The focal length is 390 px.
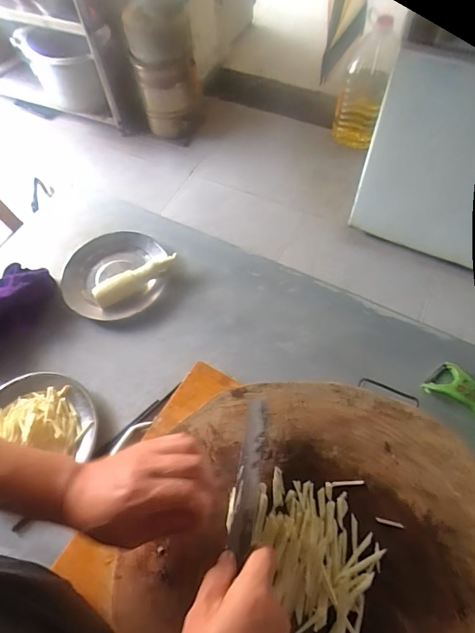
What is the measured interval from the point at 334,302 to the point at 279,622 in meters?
0.45

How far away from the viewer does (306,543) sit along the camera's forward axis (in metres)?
0.39

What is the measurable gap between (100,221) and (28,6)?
1200 mm

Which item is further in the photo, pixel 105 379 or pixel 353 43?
pixel 353 43

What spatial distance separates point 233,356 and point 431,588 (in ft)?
1.19

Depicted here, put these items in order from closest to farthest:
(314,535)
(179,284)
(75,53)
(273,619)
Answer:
(273,619), (314,535), (179,284), (75,53)

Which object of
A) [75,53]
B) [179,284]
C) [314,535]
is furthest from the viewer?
[75,53]

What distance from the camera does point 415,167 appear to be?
121.3 cm

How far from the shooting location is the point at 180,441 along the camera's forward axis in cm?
35.9

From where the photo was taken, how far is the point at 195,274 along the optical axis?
2.205 ft

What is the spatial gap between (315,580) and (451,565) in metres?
0.14

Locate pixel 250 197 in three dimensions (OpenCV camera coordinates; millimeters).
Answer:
(56, -503, 1634)

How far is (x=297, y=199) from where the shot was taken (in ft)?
5.21

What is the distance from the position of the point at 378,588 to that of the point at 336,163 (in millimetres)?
1569

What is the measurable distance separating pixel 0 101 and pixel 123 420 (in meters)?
2.06

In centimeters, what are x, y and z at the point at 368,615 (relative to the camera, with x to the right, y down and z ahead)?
(12.3, 28.2, 36.6)

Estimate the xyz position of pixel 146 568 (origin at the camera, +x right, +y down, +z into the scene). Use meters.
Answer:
(-0.093, 0.257, 0.396)

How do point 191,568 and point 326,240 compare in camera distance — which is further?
point 326,240

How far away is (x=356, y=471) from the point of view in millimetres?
424

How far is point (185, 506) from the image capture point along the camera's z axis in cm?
32.4

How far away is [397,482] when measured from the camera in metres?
0.42

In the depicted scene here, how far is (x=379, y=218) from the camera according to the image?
4.609ft

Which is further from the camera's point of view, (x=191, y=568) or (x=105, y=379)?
(x=105, y=379)
